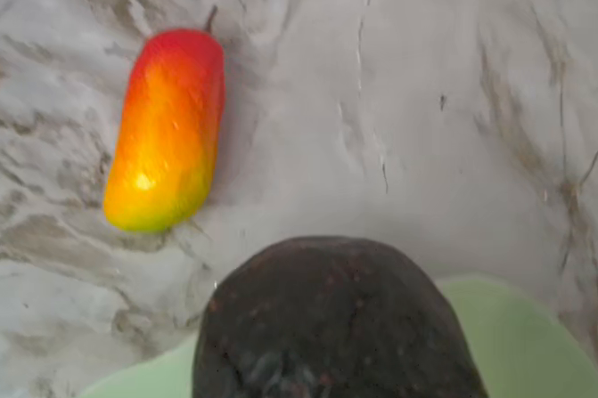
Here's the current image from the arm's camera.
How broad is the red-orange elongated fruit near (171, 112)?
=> 3.7 cm
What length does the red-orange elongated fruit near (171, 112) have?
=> 7.8 cm
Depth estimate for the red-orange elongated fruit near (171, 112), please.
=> 23.2 cm
